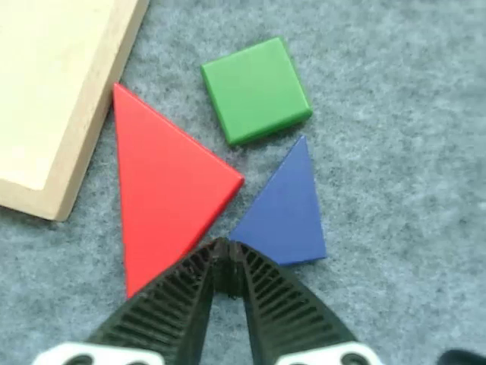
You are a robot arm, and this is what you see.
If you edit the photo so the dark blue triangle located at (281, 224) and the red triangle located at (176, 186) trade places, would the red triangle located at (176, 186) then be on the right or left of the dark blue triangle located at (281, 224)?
right
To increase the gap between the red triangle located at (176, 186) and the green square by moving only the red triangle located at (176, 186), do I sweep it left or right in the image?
left
